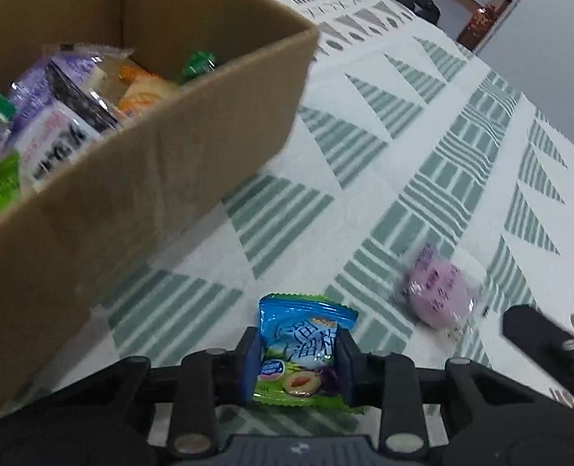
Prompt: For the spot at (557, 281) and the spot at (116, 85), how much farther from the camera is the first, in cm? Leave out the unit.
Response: 7.2

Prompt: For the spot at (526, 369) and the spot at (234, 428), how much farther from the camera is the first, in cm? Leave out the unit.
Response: 5.7

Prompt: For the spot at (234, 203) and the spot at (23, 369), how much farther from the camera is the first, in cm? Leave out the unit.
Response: 9.4

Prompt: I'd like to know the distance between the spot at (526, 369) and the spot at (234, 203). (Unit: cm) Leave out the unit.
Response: 22.1

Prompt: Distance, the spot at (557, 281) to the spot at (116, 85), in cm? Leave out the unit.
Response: 35.2

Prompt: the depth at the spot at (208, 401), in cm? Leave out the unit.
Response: 7.2

